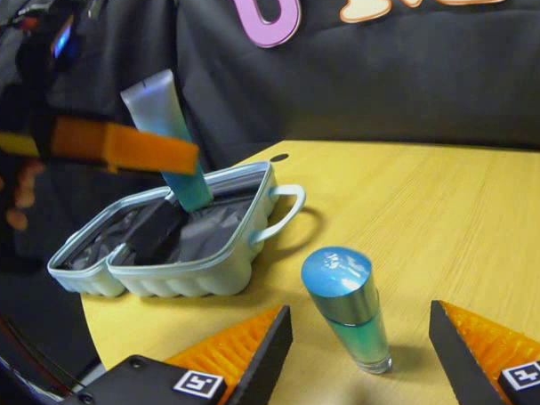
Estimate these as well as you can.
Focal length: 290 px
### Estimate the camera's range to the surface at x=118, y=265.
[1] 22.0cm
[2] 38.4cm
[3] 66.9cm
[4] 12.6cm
[2] 38.4cm

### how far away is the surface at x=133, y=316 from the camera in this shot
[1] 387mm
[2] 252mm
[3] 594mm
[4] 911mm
[1] 387mm

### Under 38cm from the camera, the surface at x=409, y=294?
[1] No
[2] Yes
[2] Yes

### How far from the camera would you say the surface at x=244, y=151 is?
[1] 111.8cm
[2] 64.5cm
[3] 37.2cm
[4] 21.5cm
[1] 111.8cm

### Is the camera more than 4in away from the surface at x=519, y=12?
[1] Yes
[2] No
[1] Yes

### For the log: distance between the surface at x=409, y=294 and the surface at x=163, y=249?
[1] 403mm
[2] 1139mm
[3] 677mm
[1] 403mm

